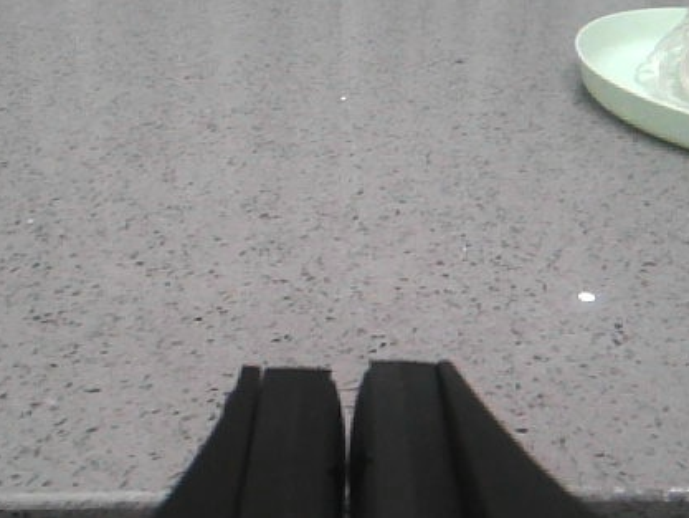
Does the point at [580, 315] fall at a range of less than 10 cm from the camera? no
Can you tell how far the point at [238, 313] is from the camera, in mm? about 246 mm
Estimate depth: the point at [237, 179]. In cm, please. about 32.0 cm
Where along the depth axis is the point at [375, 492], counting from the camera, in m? about 0.089 m
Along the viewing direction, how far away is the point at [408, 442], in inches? about 3.9 in
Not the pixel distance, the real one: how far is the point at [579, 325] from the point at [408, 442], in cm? about 16.2 cm
